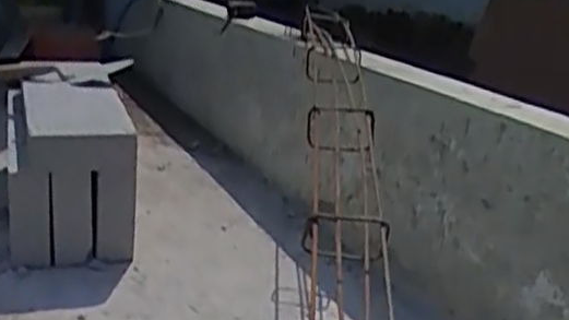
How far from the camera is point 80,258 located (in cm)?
148.8

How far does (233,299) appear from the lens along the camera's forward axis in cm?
141.6

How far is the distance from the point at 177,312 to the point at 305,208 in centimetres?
45.6

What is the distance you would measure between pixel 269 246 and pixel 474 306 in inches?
19.85

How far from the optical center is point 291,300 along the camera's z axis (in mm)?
1464

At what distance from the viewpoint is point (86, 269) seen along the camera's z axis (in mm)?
1497

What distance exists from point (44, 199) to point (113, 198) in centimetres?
12.8

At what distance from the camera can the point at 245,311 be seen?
54.13 inches

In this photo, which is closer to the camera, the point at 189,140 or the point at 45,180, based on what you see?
the point at 45,180

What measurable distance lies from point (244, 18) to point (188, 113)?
479 millimetres

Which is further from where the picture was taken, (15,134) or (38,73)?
(38,73)

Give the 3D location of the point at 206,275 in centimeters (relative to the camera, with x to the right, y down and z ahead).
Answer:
(-15.3, 22.9, 151.6)

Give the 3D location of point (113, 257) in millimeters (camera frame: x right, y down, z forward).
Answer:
(-337, 191, 1501)

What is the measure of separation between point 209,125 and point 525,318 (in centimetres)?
138.6

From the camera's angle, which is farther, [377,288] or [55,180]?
[55,180]

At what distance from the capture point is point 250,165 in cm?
211.4

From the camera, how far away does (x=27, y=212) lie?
4.783 feet

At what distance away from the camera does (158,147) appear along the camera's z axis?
7.093ft

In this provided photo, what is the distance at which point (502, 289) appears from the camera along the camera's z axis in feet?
3.95

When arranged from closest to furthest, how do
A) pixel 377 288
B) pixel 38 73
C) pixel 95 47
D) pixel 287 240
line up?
1. pixel 377 288
2. pixel 287 240
3. pixel 38 73
4. pixel 95 47

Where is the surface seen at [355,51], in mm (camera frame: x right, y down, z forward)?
(146, -223, 1593)

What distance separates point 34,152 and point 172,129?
1087 mm

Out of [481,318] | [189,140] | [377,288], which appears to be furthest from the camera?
[189,140]
